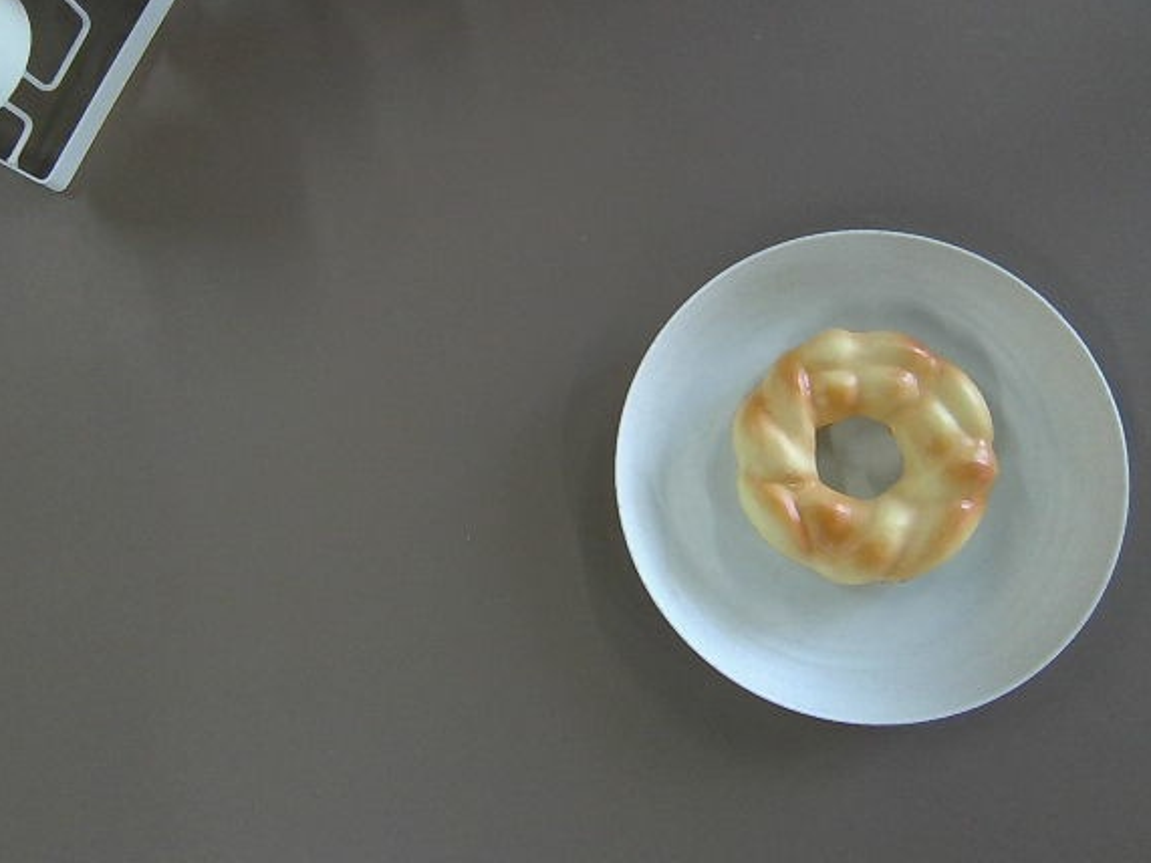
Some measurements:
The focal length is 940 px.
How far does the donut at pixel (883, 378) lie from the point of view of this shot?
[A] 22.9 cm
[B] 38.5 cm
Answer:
[B]
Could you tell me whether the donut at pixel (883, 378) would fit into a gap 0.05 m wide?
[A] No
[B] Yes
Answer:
[A]
